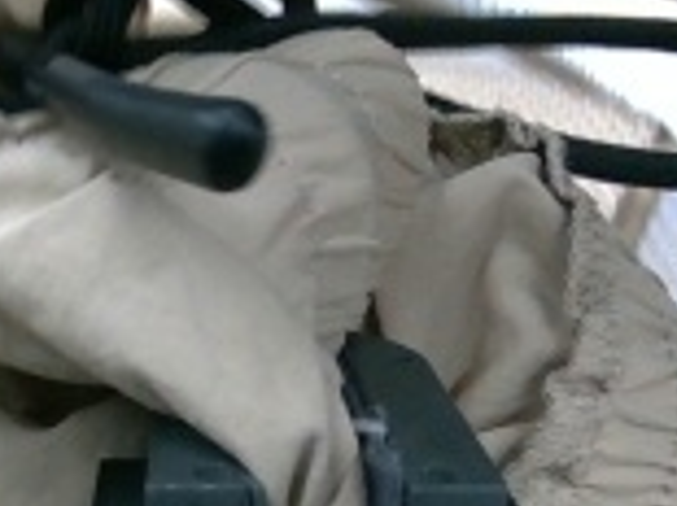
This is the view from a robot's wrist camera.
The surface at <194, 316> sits 0.081 m from the camera.
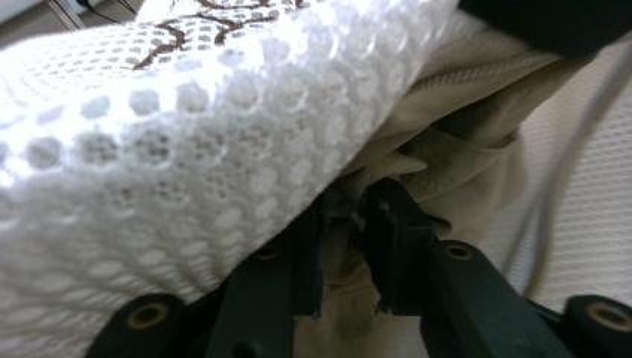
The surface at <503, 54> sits 0.066 m from the camera.
